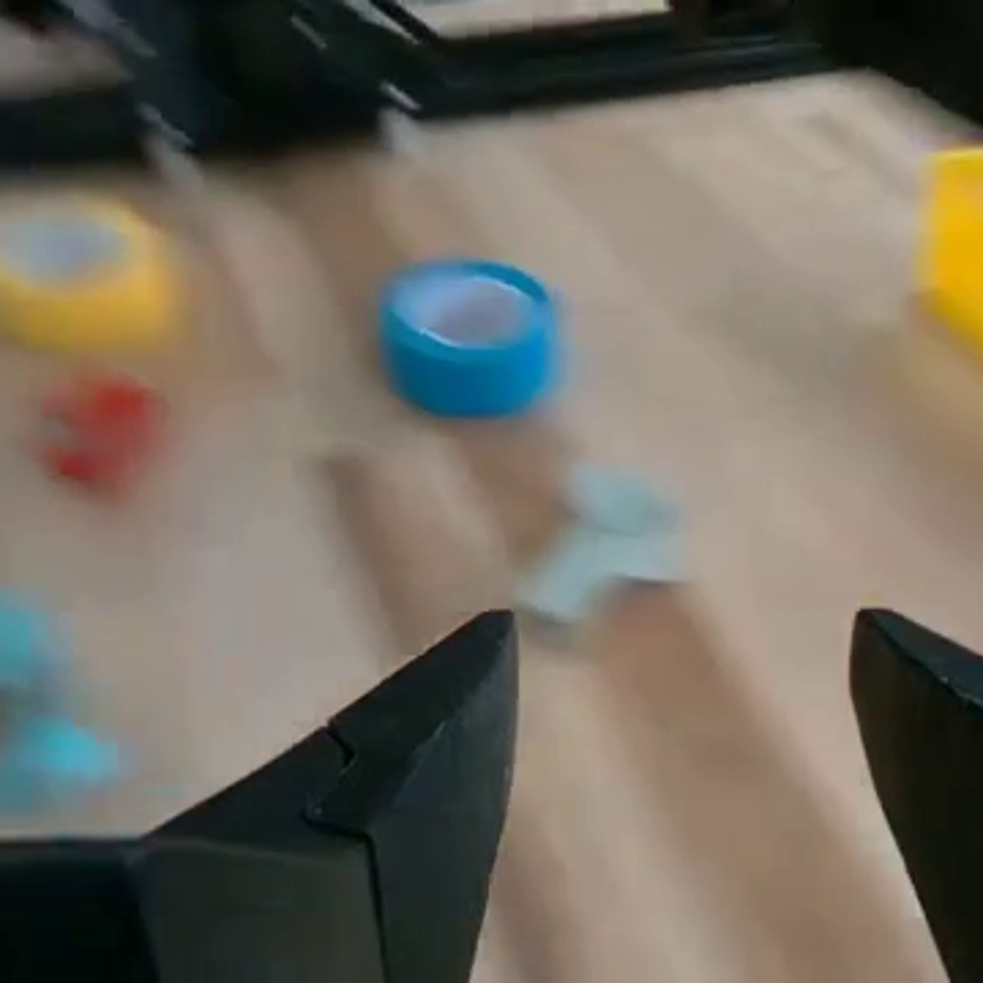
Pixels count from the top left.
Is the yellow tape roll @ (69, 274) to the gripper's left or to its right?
Left

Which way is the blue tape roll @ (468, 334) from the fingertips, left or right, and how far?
2.5 in to the left

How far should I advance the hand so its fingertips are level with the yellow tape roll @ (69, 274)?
8.9 in

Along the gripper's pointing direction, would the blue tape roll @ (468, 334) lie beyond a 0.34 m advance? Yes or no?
No

